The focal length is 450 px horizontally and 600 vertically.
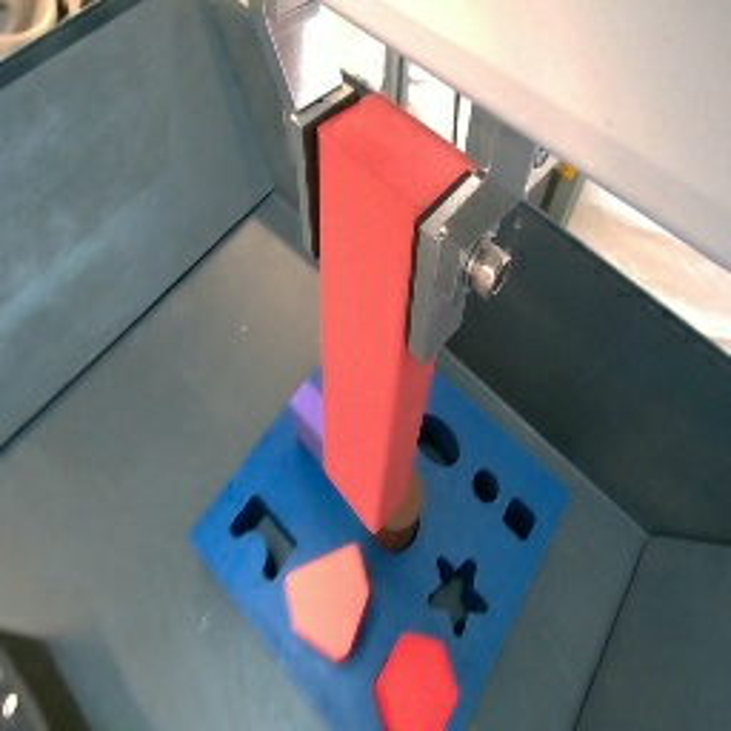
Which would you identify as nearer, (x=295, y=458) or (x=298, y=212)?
(x=295, y=458)

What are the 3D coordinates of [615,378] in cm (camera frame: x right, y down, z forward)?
(22.1, 0.8, 37.9)

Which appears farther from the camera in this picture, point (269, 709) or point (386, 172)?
point (269, 709)

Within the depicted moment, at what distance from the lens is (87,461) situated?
0.439 metres

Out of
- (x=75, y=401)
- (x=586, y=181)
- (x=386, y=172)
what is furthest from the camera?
(x=75, y=401)

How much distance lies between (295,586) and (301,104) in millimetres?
243

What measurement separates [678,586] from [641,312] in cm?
17.5

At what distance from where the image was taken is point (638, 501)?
406 millimetres

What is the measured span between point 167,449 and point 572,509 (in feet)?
1.305

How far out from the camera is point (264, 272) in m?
0.529

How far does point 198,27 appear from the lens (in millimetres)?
523

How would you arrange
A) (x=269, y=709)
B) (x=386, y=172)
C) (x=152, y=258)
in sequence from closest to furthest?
(x=386, y=172)
(x=269, y=709)
(x=152, y=258)

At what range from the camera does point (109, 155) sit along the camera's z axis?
480 millimetres

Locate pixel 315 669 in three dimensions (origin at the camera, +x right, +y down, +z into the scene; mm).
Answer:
(-31, 168, 326)

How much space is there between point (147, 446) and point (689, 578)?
0.497 meters

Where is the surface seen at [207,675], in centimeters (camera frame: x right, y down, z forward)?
(-12.5, 19.4, 36.9)

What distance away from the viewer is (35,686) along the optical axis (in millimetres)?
326

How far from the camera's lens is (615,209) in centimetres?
42.4

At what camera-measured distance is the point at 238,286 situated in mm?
521

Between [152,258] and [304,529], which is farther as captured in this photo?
[152,258]

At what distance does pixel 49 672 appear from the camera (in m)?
0.357

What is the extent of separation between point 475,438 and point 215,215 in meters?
0.364

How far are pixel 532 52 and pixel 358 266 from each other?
0.076m
